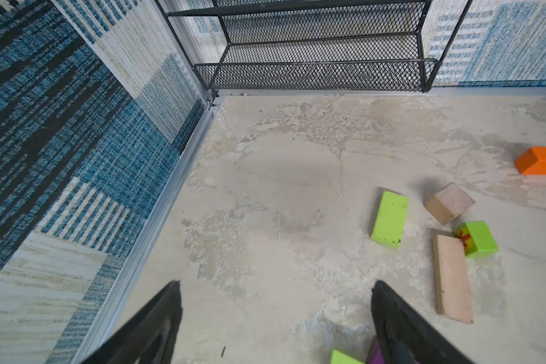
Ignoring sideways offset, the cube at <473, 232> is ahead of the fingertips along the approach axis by 10.6 centimeters.
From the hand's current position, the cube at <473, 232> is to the right.
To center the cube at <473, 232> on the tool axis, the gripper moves 20.2 centimeters right and 6.6 centimeters down.
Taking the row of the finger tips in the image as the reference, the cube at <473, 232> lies above it.
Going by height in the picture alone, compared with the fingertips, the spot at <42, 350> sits lower.
